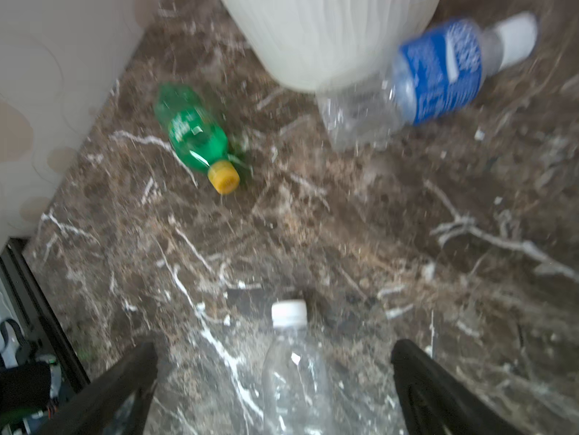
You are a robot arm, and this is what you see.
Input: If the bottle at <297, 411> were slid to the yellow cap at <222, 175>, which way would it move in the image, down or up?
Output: Up.
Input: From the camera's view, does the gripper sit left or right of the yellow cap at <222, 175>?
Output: Right.
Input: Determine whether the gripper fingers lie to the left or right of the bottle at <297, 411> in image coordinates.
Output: Left.
